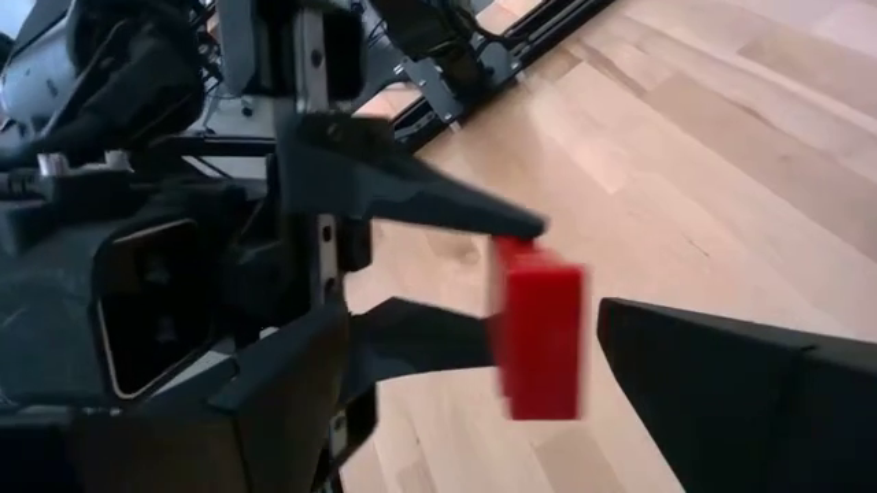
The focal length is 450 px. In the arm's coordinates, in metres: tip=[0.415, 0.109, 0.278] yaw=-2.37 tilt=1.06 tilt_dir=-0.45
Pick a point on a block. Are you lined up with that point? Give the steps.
Block: at (541, 344)
Where the gripper would land if it went straight down: (662, 470)
Offset right in the picture ~ 0.015 m, ignoring height (the point only appears left of the landing spot because of the viewpoint)
Offset up in the picture ~ -0.009 m, ignoring height (the point only appears above the landing spot because of the viewpoint)
Picture right, in the arm's axes = (cos(yaw), sin(yaw)) = (cos(-2.37), sin(-2.37)) = (-0.717, -0.697)
Picture up, in the arm's axes = (-sin(yaw), cos(yaw)) = (0.697, -0.717)
Move = offset right * picture right + offset up * picture up = 0.015 * (-0.717, -0.697) + (-0.009) * (0.697, -0.717) = (-0.017, -0.004) m
Target = tip + move = (0.415, 0.109) + (-0.017, -0.004) = (0.398, 0.105) m
Length of the move = sqrt((-0.017)**2 + (-0.004)**2) = 0.017 m
Lined up (within 0.02 m)? 0.017 < 0.02, so yes
